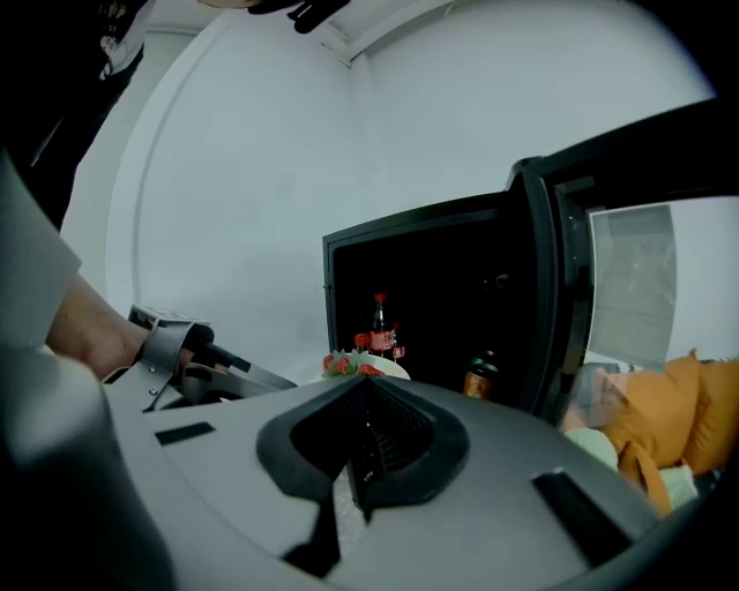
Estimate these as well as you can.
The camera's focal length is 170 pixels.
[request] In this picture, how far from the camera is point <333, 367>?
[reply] 17.9 centimeters.
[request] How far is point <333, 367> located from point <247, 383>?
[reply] 9.0 centimeters.
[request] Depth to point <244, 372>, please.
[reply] 11.4 centimeters.
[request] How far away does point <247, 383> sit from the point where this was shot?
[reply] 10.7 centimeters.
